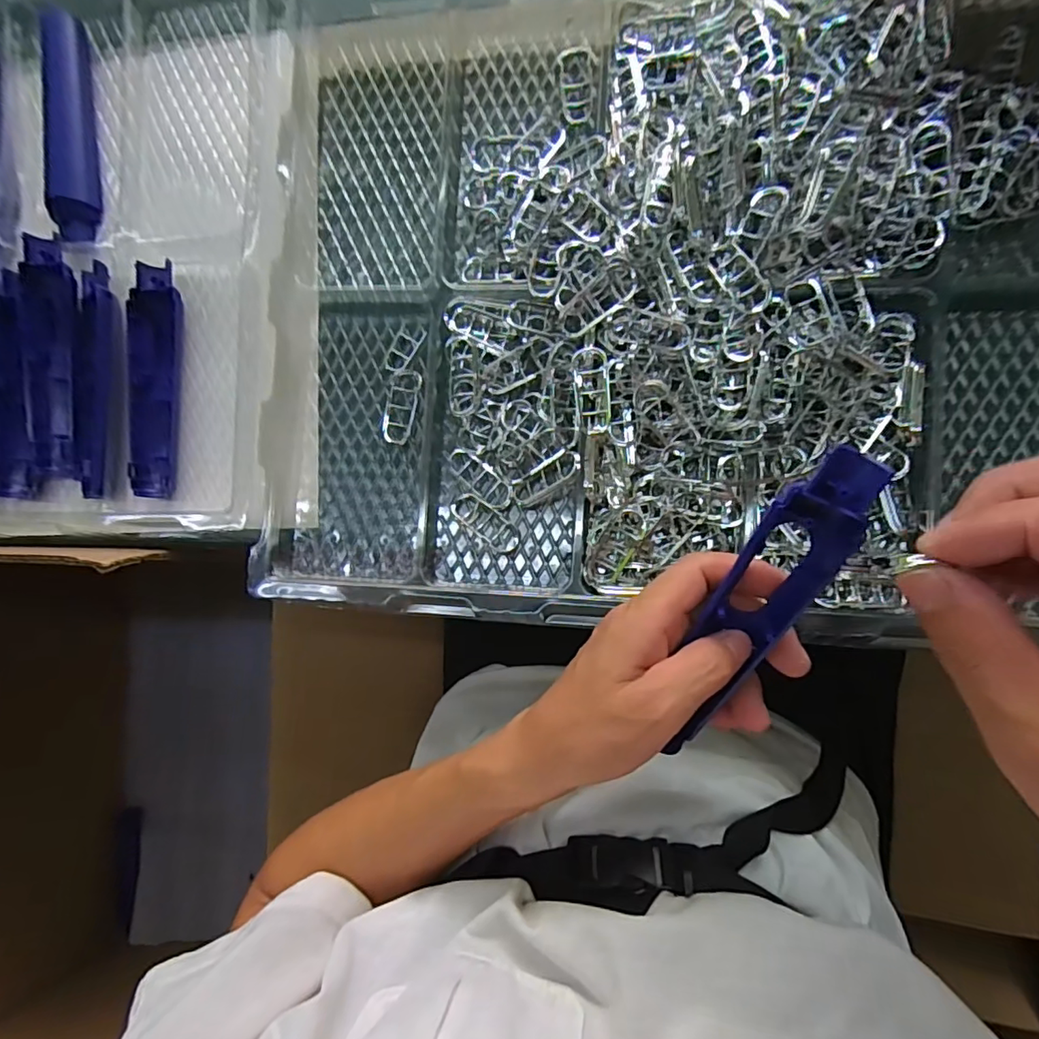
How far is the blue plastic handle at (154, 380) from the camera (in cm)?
40.1
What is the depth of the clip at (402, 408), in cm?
38.4
